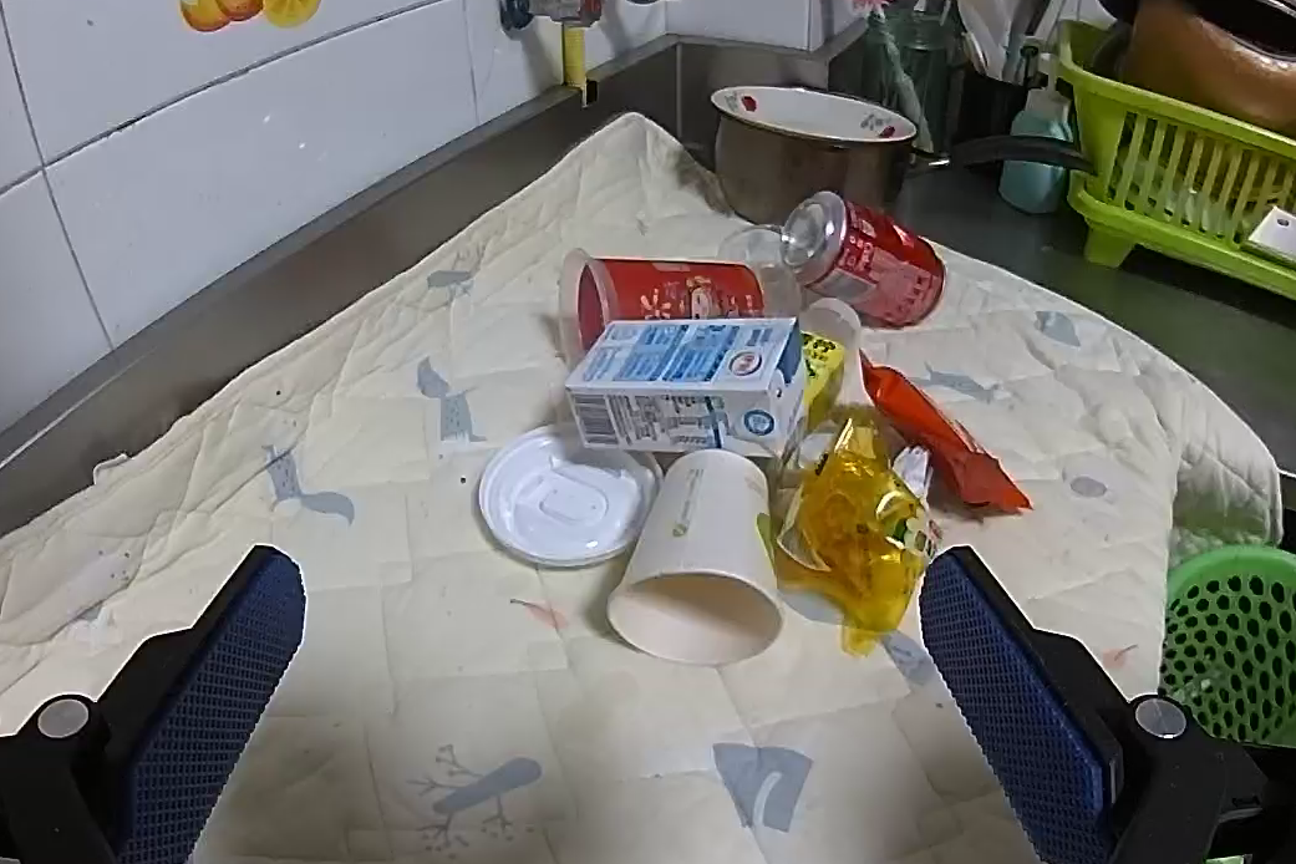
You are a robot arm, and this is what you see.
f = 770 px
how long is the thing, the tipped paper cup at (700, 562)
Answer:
0.099 metres
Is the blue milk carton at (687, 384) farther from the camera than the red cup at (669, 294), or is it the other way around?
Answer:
The red cup
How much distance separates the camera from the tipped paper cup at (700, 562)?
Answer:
0.298 metres
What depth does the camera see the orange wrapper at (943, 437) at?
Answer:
0.357 metres
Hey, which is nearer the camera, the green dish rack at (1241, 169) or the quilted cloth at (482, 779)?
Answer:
The quilted cloth
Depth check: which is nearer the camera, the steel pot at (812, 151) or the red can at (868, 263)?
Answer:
The red can
